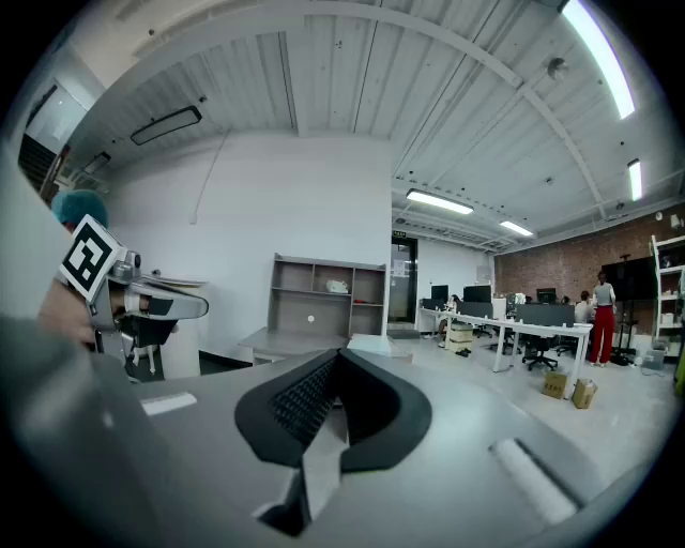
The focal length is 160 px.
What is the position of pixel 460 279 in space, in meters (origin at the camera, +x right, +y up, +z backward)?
(3.455, -0.250, -4.105)

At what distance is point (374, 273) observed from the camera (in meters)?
1.356

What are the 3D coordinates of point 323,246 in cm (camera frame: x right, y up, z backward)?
(-15.2, 20.6, -134.3)

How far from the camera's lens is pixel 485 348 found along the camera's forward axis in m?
2.551

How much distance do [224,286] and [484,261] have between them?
20.879 feet

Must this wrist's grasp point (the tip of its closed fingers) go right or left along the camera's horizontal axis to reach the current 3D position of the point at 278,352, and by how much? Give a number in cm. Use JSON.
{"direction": "left", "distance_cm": 34.3}

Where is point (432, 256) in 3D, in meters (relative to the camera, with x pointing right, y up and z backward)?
(2.522, 0.415, -4.147)

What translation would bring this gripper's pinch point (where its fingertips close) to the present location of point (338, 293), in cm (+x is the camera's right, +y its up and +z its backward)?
(-1.6, -11.3, -108.4)

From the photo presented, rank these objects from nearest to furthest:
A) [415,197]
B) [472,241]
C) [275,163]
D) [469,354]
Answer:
[275,163]
[415,197]
[469,354]
[472,241]

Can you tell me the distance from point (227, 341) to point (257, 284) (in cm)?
59.0

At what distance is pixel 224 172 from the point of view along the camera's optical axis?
4.368 feet

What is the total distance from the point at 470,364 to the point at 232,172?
4074mm

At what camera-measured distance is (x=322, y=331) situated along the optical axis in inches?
49.90

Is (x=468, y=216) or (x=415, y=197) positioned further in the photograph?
(x=468, y=216)

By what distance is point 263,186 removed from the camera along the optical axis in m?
1.351

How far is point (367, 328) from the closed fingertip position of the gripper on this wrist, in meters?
1.285

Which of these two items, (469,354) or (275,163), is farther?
(469,354)

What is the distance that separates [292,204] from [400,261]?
347.9 centimetres

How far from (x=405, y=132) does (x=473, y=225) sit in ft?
9.850

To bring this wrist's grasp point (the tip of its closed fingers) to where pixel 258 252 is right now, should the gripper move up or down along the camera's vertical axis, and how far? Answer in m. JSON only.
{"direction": "up", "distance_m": 0.217}

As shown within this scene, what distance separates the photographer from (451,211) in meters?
2.861

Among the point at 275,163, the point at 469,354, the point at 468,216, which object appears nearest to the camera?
the point at 275,163

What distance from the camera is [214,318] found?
118.3 centimetres

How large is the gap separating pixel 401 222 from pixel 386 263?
2025 millimetres

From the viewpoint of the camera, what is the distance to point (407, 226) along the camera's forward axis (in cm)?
390.4

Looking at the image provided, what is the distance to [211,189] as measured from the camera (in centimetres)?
130.0

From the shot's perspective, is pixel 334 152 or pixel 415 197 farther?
pixel 415 197
